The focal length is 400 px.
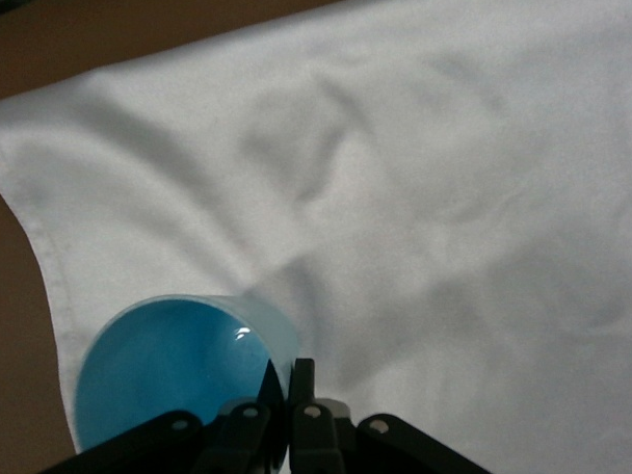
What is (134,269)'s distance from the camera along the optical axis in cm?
23.7

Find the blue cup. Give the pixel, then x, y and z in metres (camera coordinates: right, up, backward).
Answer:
[173,367], at (-0.070, -0.064, -0.195)

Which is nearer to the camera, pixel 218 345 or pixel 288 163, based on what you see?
pixel 218 345

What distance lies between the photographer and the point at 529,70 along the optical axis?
0.238 meters

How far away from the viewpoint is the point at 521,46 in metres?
0.239

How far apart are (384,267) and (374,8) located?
15.6cm

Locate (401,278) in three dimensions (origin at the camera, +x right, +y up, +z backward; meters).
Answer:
(0.049, -0.024, -0.231)

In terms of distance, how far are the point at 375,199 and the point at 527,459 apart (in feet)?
0.546

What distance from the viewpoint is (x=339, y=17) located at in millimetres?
244

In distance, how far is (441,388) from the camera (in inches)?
8.82

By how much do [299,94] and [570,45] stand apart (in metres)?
0.163

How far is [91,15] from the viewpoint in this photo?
25.6 centimetres

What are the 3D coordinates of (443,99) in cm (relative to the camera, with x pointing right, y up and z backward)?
(7.5, 8.2, -23.9)

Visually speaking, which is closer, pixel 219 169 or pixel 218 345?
pixel 218 345

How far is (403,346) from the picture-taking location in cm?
22.7

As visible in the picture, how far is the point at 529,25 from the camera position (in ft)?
0.787

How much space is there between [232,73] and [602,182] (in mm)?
227
